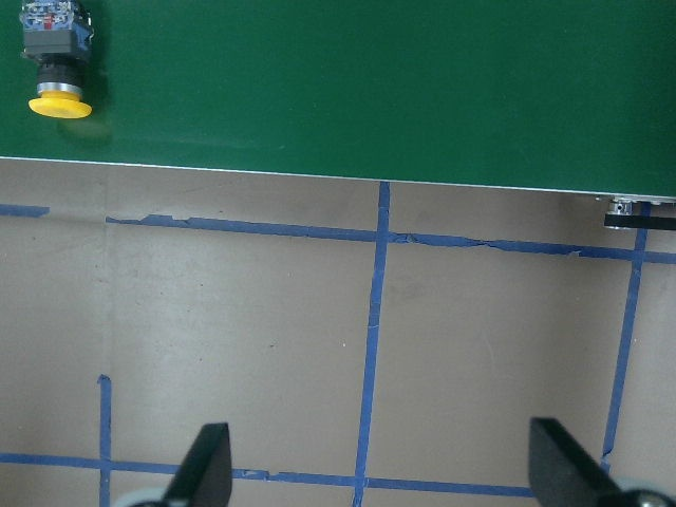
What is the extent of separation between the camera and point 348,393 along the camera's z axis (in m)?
0.464

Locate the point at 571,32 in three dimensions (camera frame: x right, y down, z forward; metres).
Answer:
(0.170, -0.162, 0.359)

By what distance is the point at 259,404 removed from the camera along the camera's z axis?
465 mm

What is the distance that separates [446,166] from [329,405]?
248mm

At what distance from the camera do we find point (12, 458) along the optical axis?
47.0cm

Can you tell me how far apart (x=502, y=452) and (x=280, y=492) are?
0.715 ft

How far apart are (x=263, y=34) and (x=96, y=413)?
0.373m

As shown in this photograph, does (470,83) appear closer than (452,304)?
Yes

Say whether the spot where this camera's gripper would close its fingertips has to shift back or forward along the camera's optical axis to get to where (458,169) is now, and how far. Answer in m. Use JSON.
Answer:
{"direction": "forward", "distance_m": 0.207}

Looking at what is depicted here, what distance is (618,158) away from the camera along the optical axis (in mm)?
369

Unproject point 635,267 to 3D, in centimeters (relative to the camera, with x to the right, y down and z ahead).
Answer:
(27.2, 1.3, 45.2)

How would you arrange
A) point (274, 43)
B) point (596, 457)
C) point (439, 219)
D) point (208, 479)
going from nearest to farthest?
point (208, 479) < point (274, 43) < point (439, 219) < point (596, 457)

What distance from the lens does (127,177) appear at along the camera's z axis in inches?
17.23

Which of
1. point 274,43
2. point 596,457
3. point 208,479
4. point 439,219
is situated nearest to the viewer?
point 208,479

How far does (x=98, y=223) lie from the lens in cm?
44.3

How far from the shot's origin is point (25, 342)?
0.456 metres

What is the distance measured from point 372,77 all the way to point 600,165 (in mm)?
183

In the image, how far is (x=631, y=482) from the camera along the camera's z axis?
1.571 feet

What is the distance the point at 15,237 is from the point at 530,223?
46.7 centimetres

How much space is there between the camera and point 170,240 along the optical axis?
0.445 meters

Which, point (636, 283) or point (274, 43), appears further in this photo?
point (636, 283)

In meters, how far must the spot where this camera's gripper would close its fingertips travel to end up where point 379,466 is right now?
0.348

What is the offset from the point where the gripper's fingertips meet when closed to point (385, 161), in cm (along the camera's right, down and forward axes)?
(2.2, -12.7, 20.6)

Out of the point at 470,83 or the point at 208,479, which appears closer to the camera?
the point at 208,479

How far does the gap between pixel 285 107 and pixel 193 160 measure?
79 millimetres

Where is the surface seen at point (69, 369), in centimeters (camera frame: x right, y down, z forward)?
(-25.4, 10.8, 46.0)

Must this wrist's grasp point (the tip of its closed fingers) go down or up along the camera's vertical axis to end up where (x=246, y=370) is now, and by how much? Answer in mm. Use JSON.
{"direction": "down", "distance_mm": 52}
